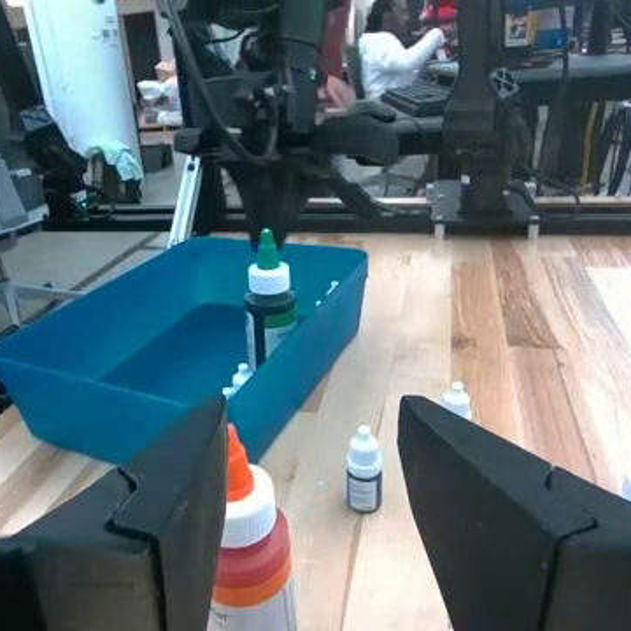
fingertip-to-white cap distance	8 inches
